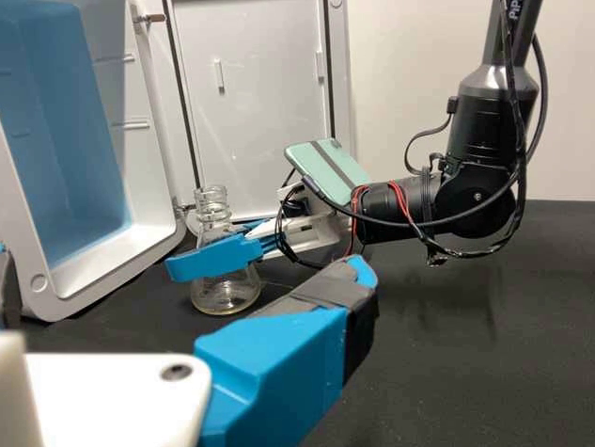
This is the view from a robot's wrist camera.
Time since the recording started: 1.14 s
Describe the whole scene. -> A black robot arm with a blue-tipped gripper reaches towards a clear glass flask on a dark surface. Behind it stands an open white container with a blue interior, and another blue gripper finger is in the foreground.
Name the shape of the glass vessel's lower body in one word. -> Conical
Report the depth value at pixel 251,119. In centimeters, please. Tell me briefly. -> Seen from the camera, pixel 251,119 lies at a depth of 60.4 centimetres.
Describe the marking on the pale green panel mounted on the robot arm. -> It has a dark stripe running across it.
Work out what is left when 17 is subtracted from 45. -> Subtracting 17 from 45 leaves 28.
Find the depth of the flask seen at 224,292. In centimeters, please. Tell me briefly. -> From where the picture was taken, the flask seen at 224,292 is about 44.3 centimetres away.
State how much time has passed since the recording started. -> 1.14 seconds have passed since the recording started.
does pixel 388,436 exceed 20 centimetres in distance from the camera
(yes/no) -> yes
